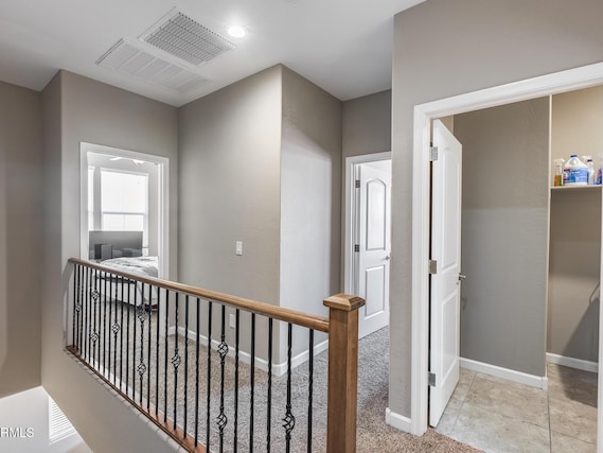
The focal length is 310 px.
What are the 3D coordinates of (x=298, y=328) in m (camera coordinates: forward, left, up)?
(3.04, 0.03, -0.99)

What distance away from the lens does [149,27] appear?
2.21 meters

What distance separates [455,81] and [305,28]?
43.7 inches

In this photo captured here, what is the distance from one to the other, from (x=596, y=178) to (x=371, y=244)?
207 centimetres

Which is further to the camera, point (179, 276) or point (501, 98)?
point (179, 276)

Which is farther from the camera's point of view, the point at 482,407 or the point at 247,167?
the point at 247,167

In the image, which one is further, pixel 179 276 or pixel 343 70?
pixel 179 276

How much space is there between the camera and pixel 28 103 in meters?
3.20

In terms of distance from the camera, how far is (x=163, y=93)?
3376mm

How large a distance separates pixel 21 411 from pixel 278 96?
160 inches

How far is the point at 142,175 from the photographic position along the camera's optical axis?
12.6 ft

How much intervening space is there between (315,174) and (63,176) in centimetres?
236

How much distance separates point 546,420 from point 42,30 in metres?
4.47

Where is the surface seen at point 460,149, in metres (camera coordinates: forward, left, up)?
(2.50, -1.26, 0.61)

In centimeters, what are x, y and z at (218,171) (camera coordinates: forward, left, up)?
(324, 86, 57)

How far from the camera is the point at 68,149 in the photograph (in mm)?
2856

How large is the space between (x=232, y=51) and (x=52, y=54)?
1517 millimetres

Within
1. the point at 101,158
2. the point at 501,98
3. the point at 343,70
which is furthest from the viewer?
the point at 101,158

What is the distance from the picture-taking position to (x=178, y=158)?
374cm

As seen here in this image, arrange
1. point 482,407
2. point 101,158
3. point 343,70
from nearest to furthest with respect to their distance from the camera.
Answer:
1. point 482,407
2. point 343,70
3. point 101,158

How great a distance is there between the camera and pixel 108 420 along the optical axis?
234 cm

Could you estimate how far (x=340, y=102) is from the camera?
352 centimetres

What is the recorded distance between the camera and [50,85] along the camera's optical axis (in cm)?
307
